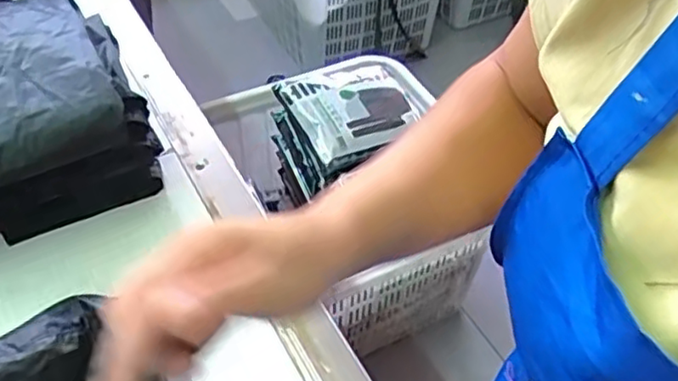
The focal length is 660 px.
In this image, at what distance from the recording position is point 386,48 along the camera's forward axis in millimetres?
2491

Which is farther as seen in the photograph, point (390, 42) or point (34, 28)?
point (390, 42)

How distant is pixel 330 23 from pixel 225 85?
639 millimetres

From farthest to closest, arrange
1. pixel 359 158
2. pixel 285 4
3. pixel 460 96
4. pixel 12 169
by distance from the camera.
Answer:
pixel 285 4 > pixel 359 158 > pixel 12 169 > pixel 460 96

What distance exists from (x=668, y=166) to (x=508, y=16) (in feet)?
8.745

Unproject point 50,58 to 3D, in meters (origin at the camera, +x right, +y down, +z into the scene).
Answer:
(-0.284, -0.130, 0.652)

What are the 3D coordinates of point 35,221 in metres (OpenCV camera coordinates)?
(-0.300, 0.031, 0.654)

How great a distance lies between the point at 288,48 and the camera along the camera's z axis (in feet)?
8.136

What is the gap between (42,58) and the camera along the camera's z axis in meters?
0.653

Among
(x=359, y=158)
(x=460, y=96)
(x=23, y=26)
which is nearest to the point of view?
(x=460, y=96)

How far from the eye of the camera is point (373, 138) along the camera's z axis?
1424 mm

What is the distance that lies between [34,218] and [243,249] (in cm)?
44.9

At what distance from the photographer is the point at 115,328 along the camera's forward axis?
25.9 centimetres

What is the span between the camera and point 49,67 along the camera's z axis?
0.644 m

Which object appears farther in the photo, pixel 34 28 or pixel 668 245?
pixel 34 28

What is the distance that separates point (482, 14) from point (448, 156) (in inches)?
96.65

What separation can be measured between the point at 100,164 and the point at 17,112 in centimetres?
9.0

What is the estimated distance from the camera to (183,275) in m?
0.270

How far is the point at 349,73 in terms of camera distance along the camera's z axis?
1.577 metres

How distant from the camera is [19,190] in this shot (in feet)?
2.063

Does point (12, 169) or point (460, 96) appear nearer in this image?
point (460, 96)

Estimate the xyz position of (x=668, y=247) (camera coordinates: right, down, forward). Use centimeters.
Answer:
(11.4, 2.0, 22.9)

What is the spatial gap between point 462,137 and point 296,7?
1.956 m
